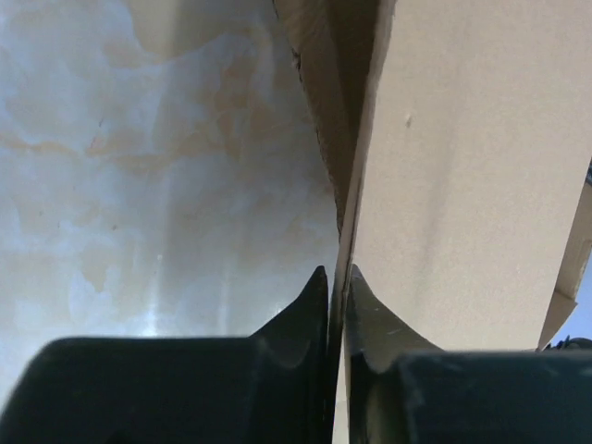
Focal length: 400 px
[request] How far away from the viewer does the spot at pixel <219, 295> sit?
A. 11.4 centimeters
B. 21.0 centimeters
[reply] B. 21.0 centimeters
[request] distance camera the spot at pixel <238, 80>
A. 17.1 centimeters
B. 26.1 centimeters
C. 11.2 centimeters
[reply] A. 17.1 centimeters
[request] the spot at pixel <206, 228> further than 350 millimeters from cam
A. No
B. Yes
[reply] A. No
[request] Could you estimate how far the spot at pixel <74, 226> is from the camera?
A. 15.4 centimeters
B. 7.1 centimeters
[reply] A. 15.4 centimeters
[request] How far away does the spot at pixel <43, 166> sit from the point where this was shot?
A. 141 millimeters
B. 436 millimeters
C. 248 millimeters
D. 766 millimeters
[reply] A. 141 millimeters
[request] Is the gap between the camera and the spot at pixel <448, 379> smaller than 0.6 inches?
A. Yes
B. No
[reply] B. No
